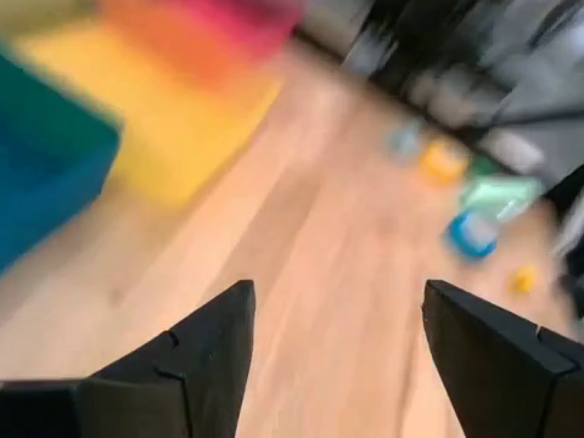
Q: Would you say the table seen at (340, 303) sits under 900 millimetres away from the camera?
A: Yes.
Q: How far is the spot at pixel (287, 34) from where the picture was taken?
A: 643 millimetres.
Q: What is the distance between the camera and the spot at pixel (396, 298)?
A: 397 millimetres.
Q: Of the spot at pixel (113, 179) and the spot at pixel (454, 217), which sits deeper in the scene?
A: The spot at pixel (454, 217).
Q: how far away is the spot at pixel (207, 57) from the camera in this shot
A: 443 millimetres.
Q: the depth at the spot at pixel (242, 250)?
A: 357 millimetres.
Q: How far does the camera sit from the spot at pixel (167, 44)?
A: 451 millimetres.
